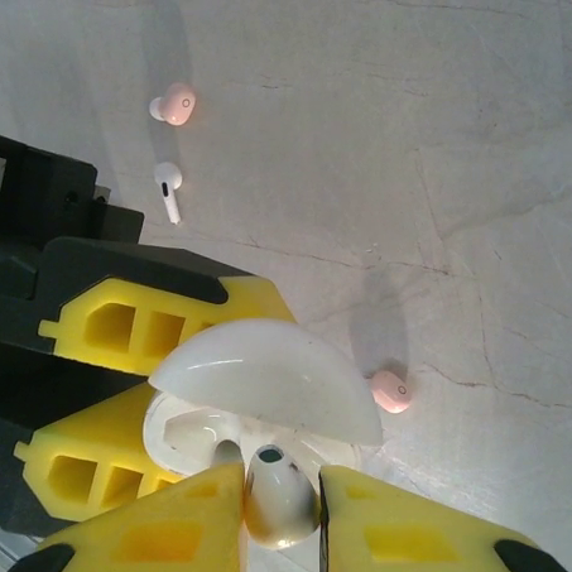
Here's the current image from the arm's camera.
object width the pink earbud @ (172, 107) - 1.6 cm
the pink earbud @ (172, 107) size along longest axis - 2.3 cm
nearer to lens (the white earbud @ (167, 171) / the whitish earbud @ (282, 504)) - The whitish earbud
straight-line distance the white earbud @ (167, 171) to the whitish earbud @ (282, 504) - 22.4 cm
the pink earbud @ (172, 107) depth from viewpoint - 25.8 cm
